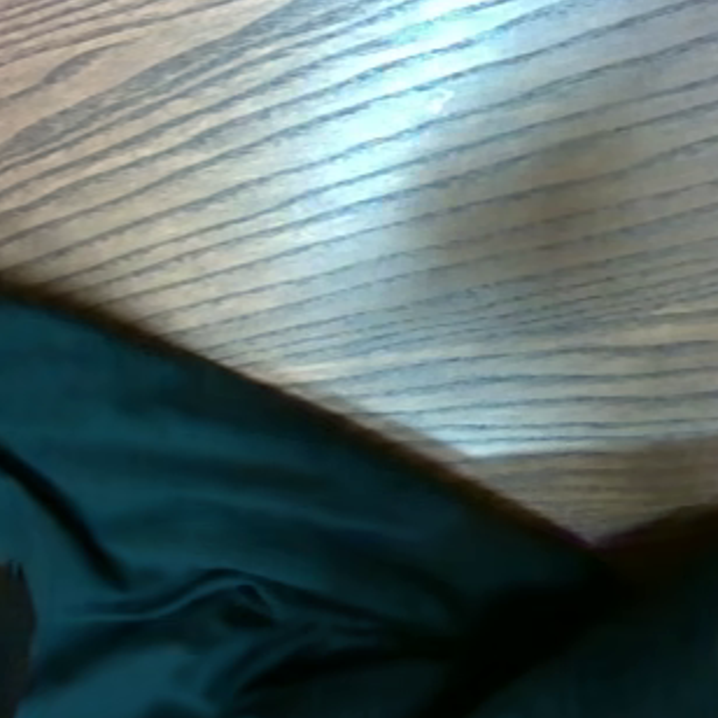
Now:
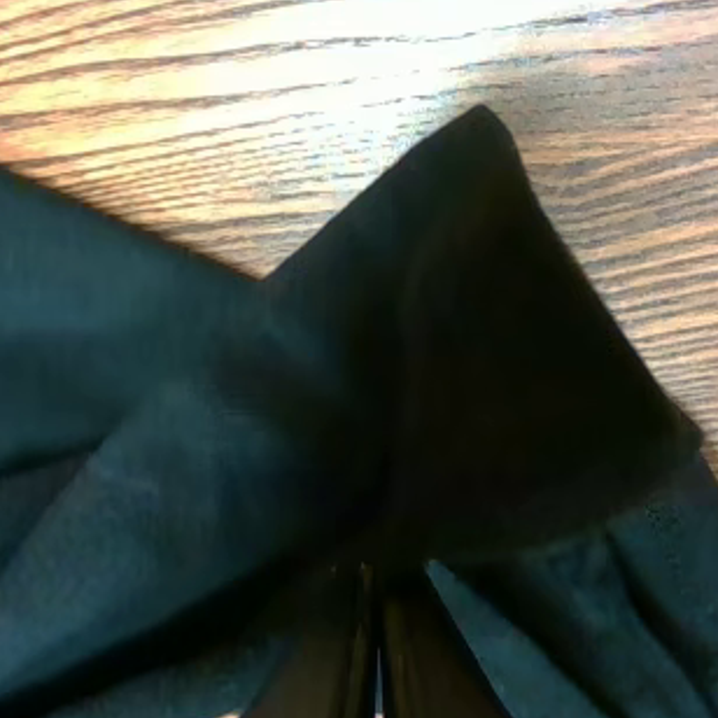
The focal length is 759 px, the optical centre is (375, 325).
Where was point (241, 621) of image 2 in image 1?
out of view
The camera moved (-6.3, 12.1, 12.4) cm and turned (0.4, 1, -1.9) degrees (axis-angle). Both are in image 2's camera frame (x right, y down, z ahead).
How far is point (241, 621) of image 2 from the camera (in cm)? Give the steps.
Match in image 1: out of view, so can't triangulate
Estimated depth: about 20.9 cm
